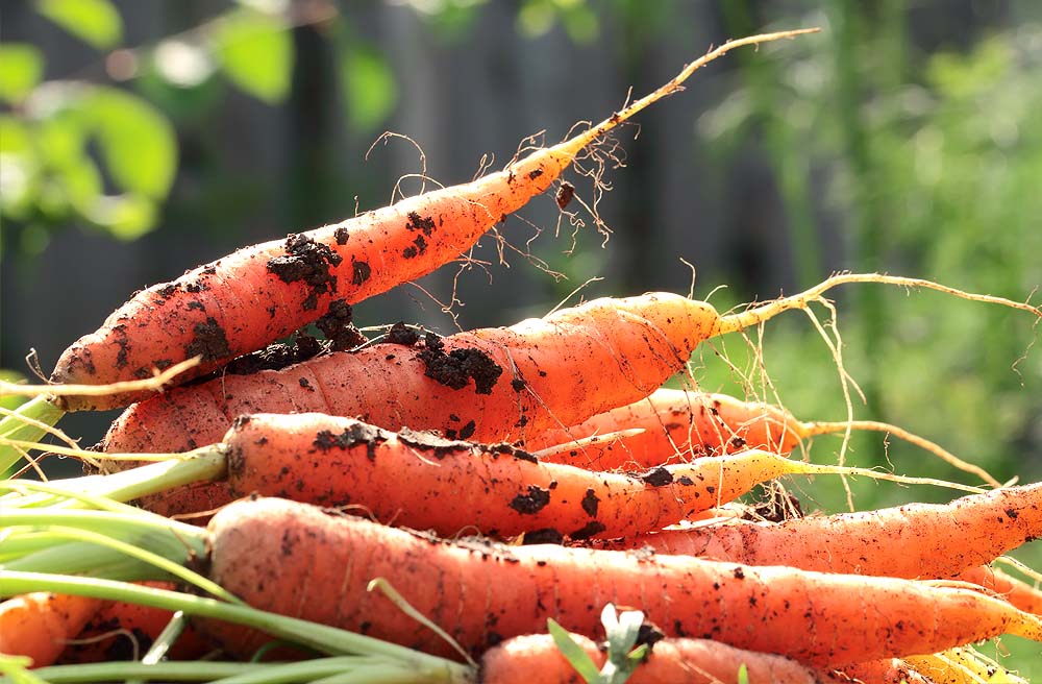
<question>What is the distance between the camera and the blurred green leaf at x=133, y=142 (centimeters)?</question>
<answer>The camera sees the blurred green leaf at x=133, y=142 at a depth of 51.3 cm.</answer>
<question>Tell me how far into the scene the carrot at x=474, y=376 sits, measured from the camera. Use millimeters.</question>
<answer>The estimated depth of the carrot at x=474, y=376 from the camera is 347 mm.</answer>
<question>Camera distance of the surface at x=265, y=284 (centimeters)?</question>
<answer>In this image, the depth of the surface at x=265, y=284 is roughly 34.0 cm.</answer>
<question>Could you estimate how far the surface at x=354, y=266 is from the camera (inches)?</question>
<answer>Looking through the camera, the surface at x=354, y=266 is about 13.8 in away.</answer>
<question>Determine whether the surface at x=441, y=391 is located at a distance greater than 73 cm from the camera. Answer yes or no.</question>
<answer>no</answer>
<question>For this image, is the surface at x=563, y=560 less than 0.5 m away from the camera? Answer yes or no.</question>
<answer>yes</answer>
